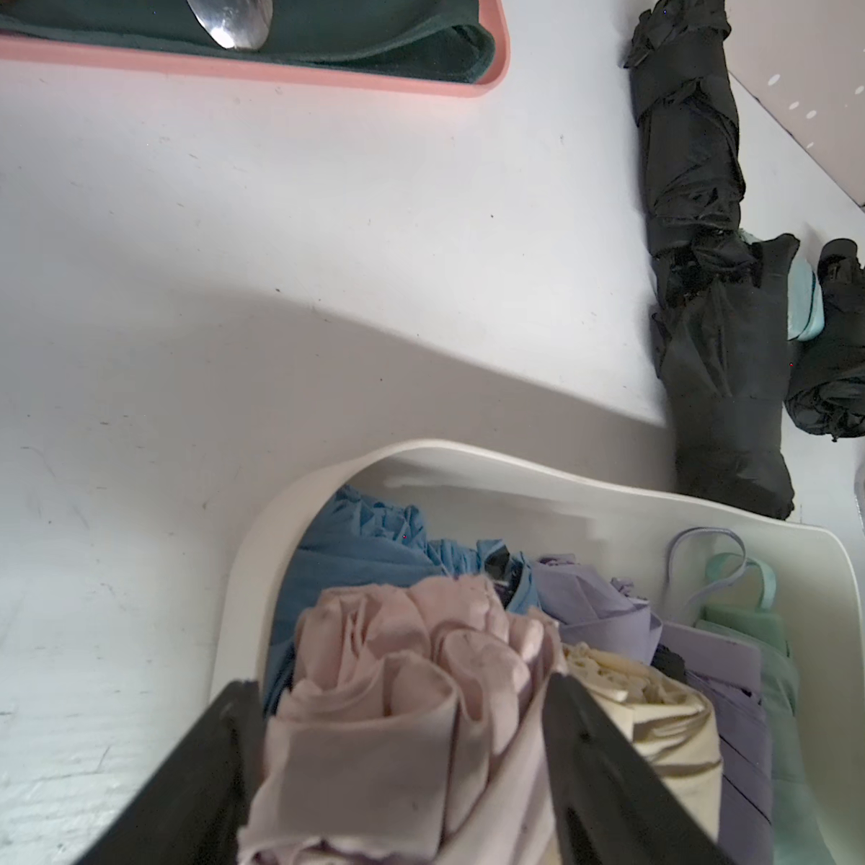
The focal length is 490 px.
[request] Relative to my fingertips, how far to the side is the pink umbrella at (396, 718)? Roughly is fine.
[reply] 2 millimeters to the left
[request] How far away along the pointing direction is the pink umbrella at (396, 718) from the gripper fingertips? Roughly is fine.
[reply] 7 millimeters
